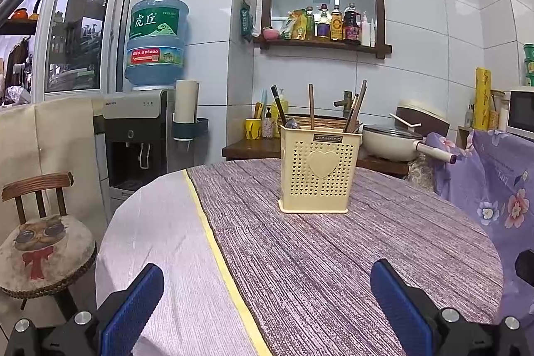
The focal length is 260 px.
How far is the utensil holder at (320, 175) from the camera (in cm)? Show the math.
True size ≈ 13.7 cm
Edges: (281, 169), (354, 173)
Size in pixels = √((354 - 281)² + (173 - 169)²) = 73 px
Distance = focal length × true size / size in pixels = 260 × 13.7 / 73 = 48.8 cm
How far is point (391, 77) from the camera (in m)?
1.229
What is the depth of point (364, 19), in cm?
108.2
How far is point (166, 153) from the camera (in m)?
0.930
